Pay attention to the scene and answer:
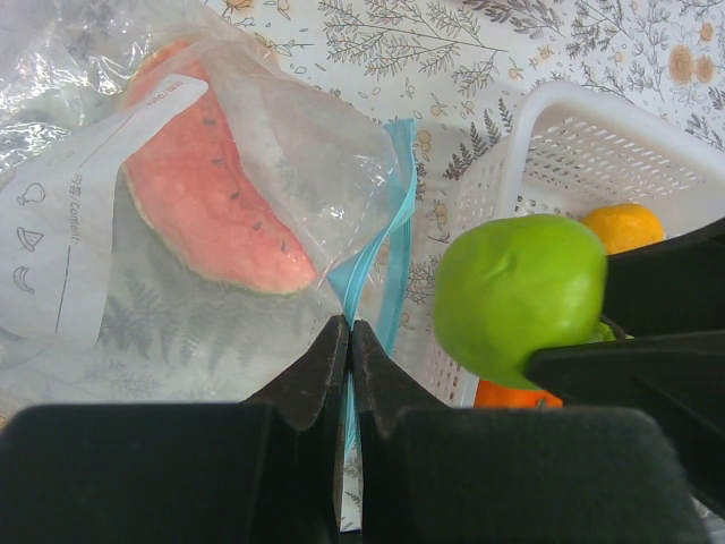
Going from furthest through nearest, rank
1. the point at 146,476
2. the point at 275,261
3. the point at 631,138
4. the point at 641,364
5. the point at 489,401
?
the point at 489,401, the point at 631,138, the point at 275,261, the point at 641,364, the point at 146,476

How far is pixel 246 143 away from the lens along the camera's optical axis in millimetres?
247

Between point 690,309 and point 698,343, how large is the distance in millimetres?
89

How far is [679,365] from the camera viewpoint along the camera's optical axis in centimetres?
14.3

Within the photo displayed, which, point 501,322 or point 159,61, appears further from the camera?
point 159,61

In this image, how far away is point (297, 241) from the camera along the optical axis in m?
0.26

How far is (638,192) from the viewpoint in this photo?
382 millimetres

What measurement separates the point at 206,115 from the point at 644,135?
0.29 metres

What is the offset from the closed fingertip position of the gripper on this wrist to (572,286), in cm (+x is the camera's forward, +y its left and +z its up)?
(1.4, -8.2, 1.4)

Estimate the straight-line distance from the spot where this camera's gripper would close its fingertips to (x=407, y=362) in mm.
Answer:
226

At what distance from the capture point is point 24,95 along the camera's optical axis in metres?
0.25

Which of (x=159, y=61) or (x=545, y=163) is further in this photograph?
(x=545, y=163)

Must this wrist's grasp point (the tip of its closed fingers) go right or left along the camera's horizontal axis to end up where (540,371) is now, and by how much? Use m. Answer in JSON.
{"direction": "right", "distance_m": 0.072}

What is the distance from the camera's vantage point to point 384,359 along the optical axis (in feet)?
0.34

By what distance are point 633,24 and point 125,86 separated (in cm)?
46.8

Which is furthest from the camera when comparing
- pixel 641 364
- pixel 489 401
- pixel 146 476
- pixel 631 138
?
pixel 489 401

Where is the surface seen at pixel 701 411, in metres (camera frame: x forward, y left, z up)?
(0.145, -0.115, -0.045)

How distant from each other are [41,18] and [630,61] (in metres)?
0.49

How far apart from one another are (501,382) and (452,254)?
5.8 centimetres

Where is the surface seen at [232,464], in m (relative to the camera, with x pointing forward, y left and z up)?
(0.031, 0.009, -0.013)

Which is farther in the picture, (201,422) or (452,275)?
(452,275)

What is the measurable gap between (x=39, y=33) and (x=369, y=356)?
28.2 centimetres

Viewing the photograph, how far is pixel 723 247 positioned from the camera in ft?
0.64

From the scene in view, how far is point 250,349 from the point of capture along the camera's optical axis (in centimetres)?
31.4

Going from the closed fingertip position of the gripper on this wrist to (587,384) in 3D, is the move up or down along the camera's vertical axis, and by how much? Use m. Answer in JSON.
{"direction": "down", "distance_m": 0.021}

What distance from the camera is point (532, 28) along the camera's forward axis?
1.269 ft

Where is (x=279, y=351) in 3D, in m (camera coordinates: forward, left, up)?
(0.322, 0.054, -0.055)
